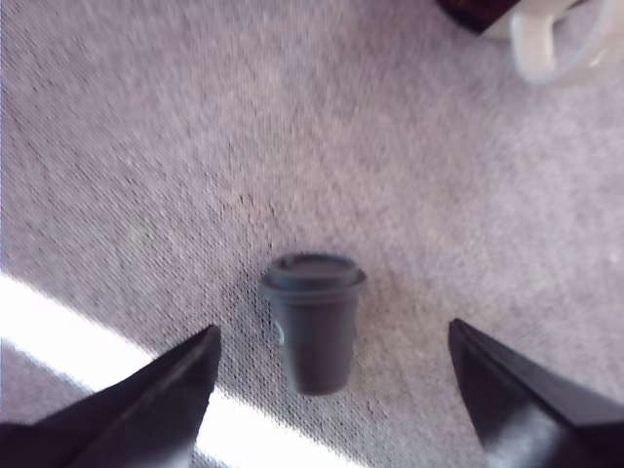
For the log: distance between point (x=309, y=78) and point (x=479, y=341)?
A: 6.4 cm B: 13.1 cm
B

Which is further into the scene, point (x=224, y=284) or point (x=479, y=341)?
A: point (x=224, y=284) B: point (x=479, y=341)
A

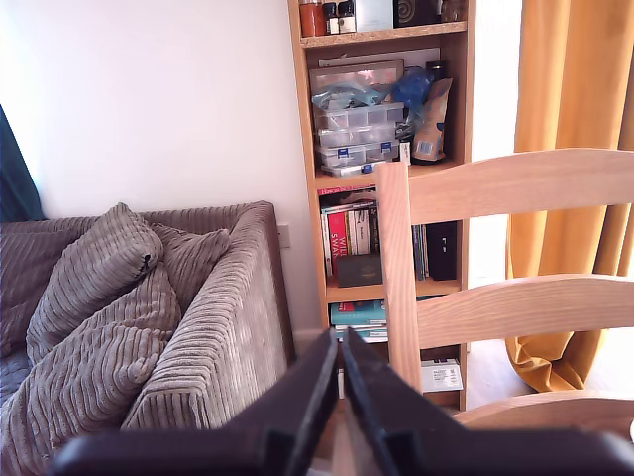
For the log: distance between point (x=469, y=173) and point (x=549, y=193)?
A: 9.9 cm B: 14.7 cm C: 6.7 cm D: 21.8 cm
A

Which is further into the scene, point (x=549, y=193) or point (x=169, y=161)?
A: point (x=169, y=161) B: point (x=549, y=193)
A

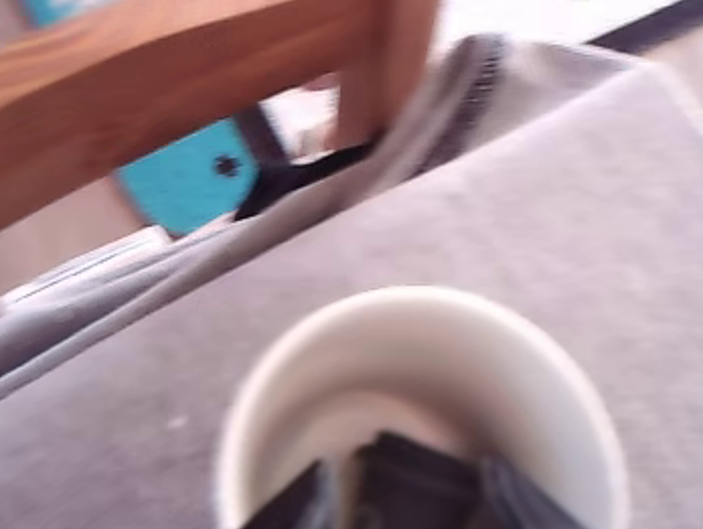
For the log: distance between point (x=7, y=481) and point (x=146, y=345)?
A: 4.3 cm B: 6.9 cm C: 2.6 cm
A

